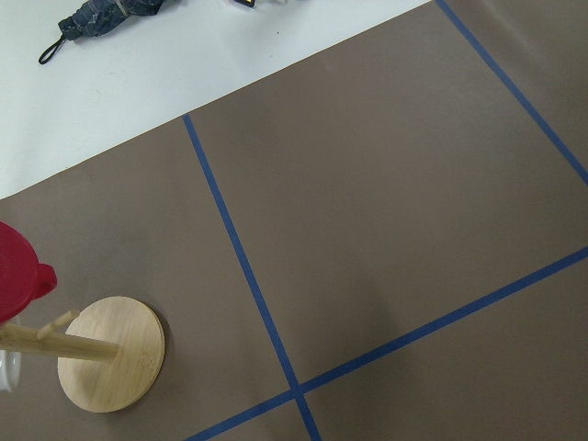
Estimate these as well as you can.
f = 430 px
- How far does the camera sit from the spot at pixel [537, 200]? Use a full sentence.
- The spot at pixel [537, 200] is at a depth of 48.8 cm.
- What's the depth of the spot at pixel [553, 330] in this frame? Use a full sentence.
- From the viewpoint of this photo, the spot at pixel [553, 330] is 43.8 cm away.
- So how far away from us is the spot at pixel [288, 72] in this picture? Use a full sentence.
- The depth of the spot at pixel [288, 72] is 61.1 cm.
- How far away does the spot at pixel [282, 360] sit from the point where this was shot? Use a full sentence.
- The depth at the spot at pixel [282, 360] is 46.9 cm.
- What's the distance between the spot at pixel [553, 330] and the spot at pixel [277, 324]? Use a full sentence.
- The distance separating the spot at pixel [553, 330] and the spot at pixel [277, 324] is roughly 29.0 cm.
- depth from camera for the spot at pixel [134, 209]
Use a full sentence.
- The camera's distance to the spot at pixel [134, 209] comes out to 56.7 cm.
